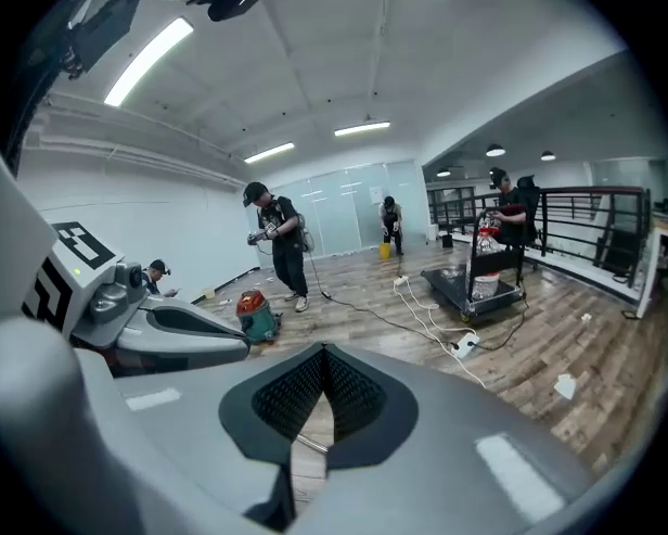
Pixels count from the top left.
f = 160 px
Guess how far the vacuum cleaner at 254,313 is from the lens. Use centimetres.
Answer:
Close to 125.2 centimetres.
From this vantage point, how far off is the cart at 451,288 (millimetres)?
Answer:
Roughly 1239 millimetres from the viewpoint.
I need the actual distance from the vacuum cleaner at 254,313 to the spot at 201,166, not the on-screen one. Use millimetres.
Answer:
I'd say 3460 millimetres.
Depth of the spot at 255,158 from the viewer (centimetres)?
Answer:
The camera is 312.8 centimetres from the spot at 255,158.
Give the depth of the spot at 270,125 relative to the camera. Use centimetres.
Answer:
299.7 centimetres from the camera.
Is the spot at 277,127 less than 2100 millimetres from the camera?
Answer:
Nope.
